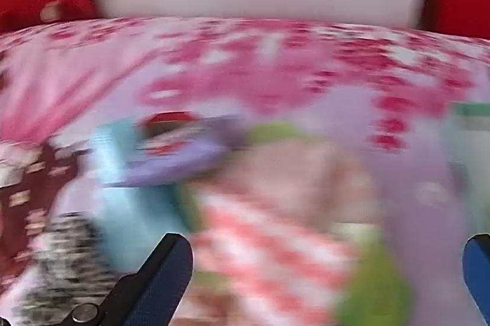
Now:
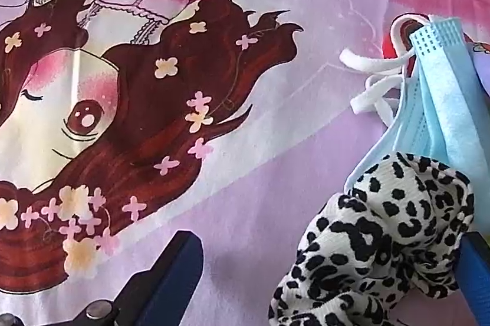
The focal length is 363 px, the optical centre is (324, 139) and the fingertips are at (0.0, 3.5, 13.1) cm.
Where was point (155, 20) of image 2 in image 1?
[15, 167]
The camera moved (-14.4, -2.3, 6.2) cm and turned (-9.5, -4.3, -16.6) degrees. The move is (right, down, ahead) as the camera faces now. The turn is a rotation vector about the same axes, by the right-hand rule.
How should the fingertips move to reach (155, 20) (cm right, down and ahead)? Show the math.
Match in image 1: (15, 167)
Lens distortion: too large to triangulate
Depth ≈ 17.4 cm
Right of the camera ≈ -9.2 cm
Down from the camera ≈ -6.5 cm
Offset = (right, down, depth) − fingertips = (-9.2, -6.5, 17.4) − (0.0, 3.5, 13.1) = (-9.2, -10.0, 4.3) cm
Between the fingers? no
